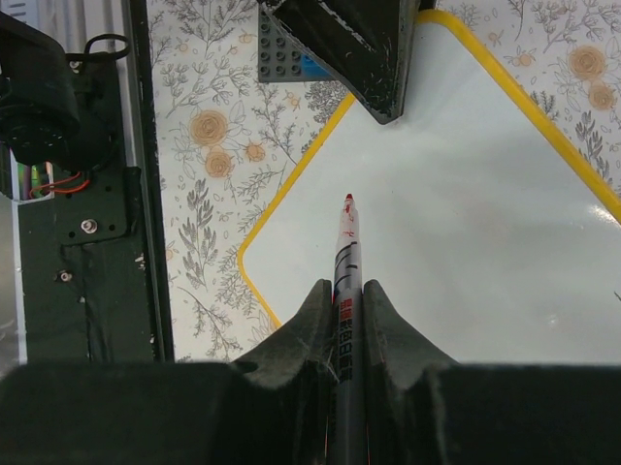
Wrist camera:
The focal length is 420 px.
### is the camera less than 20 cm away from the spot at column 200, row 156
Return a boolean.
false

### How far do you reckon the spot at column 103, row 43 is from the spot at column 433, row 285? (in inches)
Roughly 17.1 in in a straight line.

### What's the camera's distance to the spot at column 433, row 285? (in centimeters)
Estimated at 25.7 cm.

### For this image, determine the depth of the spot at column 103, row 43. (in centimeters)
The spot at column 103, row 43 sits about 47.0 cm away.

